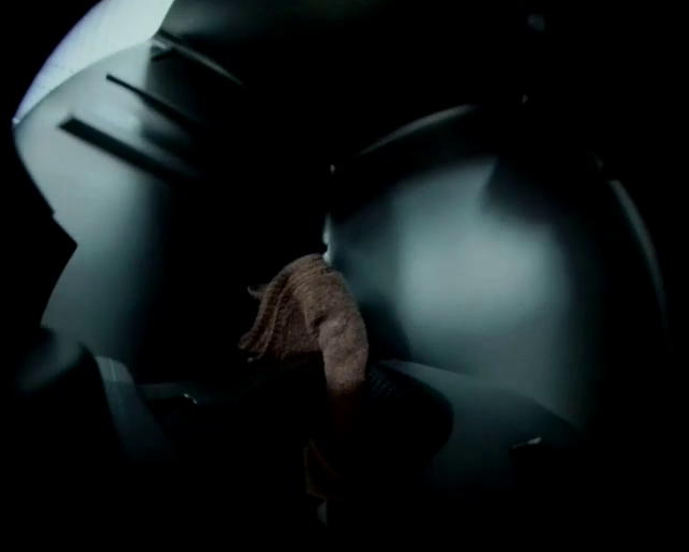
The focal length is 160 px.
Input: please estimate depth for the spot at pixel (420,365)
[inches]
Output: 4.3 inches
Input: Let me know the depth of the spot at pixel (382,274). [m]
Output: 0.130 meters
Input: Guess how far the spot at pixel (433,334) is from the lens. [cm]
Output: 9.7 centimeters
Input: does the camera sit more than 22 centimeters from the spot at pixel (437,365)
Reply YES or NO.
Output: NO
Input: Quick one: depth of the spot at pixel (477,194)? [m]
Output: 0.098 meters
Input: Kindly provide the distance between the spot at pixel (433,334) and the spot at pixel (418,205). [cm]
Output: 10.4 centimeters
